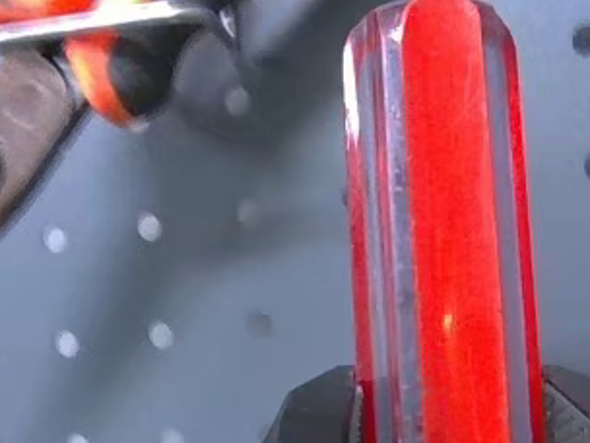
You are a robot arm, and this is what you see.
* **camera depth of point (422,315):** 8.5 cm.
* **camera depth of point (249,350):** 17.7 cm.
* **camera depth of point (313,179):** 17.5 cm.
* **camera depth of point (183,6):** 15.3 cm.
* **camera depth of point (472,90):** 9.0 cm.
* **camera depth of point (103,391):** 18.7 cm.
